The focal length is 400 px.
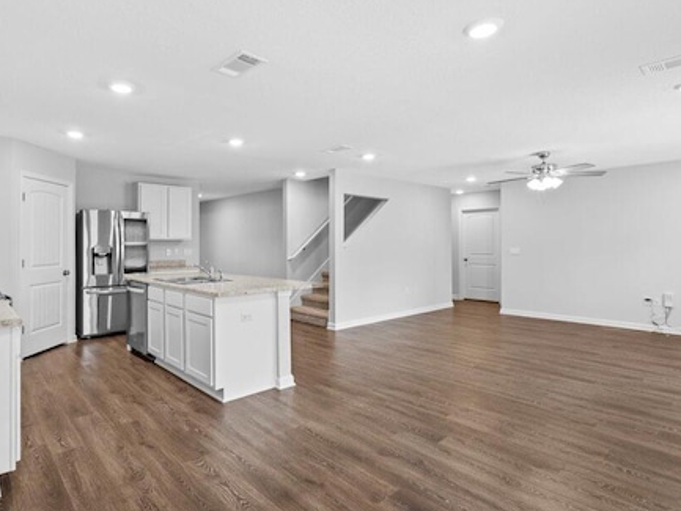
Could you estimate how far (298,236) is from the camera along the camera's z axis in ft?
25.1

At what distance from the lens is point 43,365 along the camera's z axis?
3895mm

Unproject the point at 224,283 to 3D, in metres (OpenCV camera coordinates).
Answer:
(-1.14, 0.27, 3.75)

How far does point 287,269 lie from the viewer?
7398 mm

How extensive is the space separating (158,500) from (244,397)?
4.74 ft

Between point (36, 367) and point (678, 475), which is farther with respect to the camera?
point (36, 367)

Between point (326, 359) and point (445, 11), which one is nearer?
point (445, 11)

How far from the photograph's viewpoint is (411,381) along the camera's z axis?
3998 millimetres

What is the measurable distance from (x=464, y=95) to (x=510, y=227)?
5.27 m

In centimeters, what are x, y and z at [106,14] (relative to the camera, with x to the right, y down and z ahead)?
(-121, -123, 190)

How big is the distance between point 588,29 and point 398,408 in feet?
9.07

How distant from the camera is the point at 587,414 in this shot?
341 cm

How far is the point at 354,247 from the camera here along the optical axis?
674cm

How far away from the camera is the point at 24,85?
2659 millimetres

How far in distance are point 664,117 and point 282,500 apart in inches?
185

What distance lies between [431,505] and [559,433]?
1401mm

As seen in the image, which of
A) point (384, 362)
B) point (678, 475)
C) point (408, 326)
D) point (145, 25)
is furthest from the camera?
point (408, 326)

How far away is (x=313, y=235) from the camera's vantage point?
7801 millimetres

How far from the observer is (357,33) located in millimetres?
2262

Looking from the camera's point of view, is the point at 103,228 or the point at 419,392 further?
the point at 103,228

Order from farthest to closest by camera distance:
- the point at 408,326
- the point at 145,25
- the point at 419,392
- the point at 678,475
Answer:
the point at 408,326, the point at 419,392, the point at 678,475, the point at 145,25

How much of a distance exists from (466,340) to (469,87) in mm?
3692

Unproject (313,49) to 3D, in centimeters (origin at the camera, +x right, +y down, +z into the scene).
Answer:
(-18, -123, 241)
